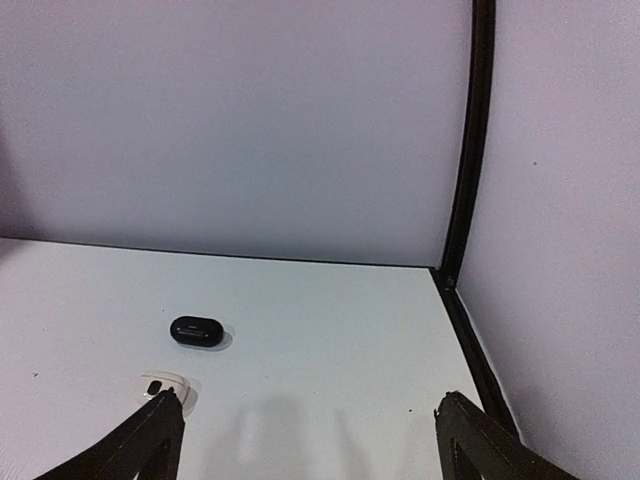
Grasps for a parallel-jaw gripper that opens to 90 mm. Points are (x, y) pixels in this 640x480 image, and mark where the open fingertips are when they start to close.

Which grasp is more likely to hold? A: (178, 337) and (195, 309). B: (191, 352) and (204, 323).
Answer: B

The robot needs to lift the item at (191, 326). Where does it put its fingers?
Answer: [[167, 335], [227, 344]]

